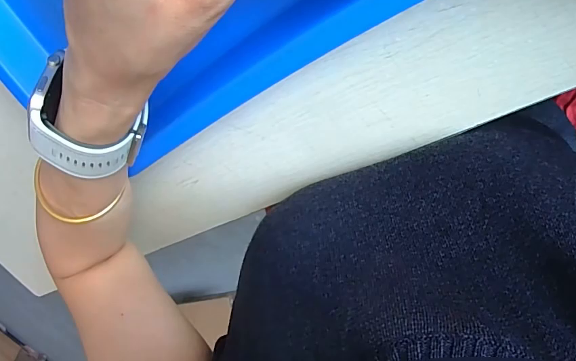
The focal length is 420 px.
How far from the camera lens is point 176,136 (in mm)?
239

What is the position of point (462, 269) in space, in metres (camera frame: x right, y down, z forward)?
(0.081, 0.042, 0.179)

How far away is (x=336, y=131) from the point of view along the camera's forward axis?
0.823 feet

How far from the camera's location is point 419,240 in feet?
0.655

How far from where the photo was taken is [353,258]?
8.17 inches

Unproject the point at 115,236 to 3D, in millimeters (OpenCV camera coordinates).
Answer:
(-130, 42, 294)

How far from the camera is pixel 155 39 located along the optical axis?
0.433ft

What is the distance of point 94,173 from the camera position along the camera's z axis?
7.70 inches

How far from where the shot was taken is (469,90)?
21.1 cm

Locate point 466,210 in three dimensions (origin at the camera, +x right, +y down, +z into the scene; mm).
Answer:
(88, 15, 192)

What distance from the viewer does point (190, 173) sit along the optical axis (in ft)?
1.001

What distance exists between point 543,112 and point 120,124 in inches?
13.77

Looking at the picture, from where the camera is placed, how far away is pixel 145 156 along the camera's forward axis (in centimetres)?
25.5
